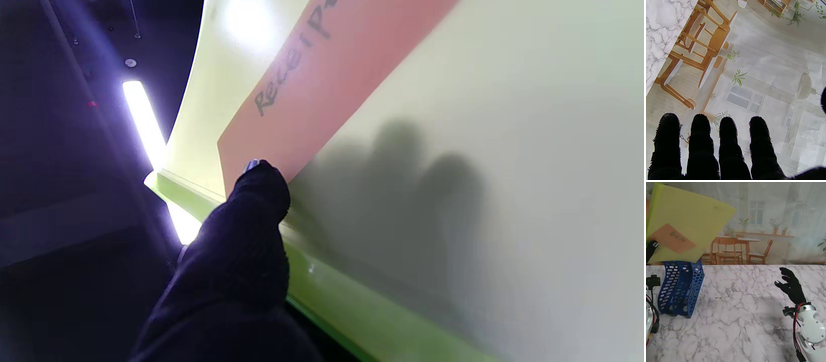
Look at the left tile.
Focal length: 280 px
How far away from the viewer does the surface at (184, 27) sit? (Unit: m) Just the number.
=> 2.98
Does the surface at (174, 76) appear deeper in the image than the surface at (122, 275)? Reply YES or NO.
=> YES
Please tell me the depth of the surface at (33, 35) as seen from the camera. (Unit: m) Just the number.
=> 2.02
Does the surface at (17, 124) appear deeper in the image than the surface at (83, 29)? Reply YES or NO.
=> NO
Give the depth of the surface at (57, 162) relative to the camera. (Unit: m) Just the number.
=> 1.86
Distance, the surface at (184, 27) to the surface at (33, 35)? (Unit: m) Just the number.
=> 1.33
